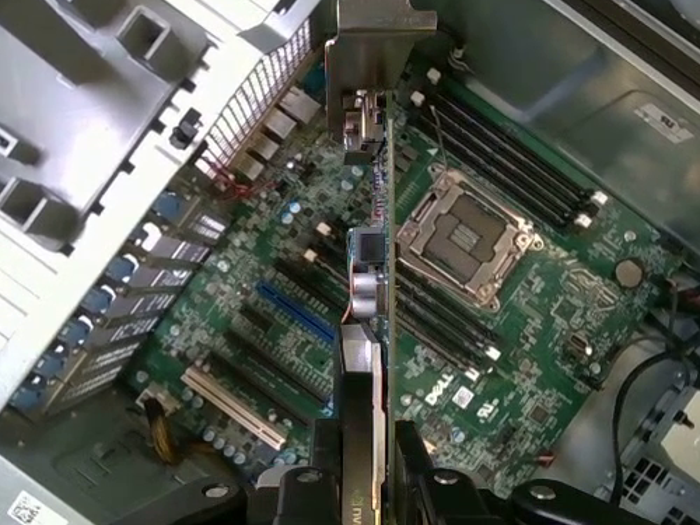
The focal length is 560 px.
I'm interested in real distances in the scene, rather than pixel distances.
Operator: How far is the spot at pixel column 192, row 16 from the spot at pixel column 608, row 150?
Robot: Around 31.7 cm.
Operator: How far is the spot at pixel column 550, row 294 from the spot at pixel column 13, row 25?
Robot: Around 39.6 cm.
Operator: How far is the spot at pixel column 104, row 403 from the spot at pixel column 606, row 192?
Robot: Around 38.4 cm.
Operator: The spot at pixel column 13, row 25 — depth?
Robot: Around 32.1 cm.
